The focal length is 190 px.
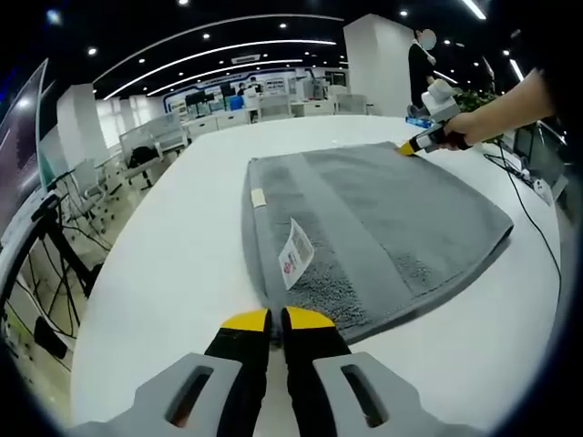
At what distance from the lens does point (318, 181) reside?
0.880 ft

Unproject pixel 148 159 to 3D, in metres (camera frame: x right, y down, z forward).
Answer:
(-1.629, -0.735, 1.785)

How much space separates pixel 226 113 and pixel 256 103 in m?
0.469

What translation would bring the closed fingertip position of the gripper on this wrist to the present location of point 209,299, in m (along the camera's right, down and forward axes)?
(-0.058, 0.012, 0.014)

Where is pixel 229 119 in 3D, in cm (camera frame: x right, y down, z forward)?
(-75.3, -136.5, 225.7)

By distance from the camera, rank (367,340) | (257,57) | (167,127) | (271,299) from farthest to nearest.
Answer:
1. (257,57)
2. (167,127)
3. (271,299)
4. (367,340)

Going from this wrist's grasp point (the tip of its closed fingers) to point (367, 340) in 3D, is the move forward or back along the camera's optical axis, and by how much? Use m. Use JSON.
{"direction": "back", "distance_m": 0.024}

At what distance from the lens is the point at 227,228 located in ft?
0.698

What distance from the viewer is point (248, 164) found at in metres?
0.369

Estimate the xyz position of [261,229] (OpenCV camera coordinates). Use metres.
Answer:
(-0.024, 0.008, 0.197)

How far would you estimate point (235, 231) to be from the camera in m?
0.205

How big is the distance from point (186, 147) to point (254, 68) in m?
4.518

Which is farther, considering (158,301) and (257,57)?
(257,57)

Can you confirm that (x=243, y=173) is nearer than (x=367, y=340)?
No

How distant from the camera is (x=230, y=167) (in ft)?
1.221

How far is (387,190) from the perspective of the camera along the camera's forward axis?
23.2 cm

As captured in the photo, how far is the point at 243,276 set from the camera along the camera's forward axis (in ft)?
0.512

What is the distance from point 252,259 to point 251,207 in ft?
0.285

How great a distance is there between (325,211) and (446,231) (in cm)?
14.7

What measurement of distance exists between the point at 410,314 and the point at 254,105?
9.880ft

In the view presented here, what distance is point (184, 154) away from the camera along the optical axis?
0.569 metres

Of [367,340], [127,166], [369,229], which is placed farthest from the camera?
[127,166]

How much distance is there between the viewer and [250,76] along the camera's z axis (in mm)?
4737

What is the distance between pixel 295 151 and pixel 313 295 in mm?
354

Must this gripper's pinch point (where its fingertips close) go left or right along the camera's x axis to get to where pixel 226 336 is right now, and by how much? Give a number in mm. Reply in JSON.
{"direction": "left", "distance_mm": 24}

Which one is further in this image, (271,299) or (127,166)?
(127,166)

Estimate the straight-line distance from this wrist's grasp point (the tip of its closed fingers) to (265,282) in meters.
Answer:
0.022
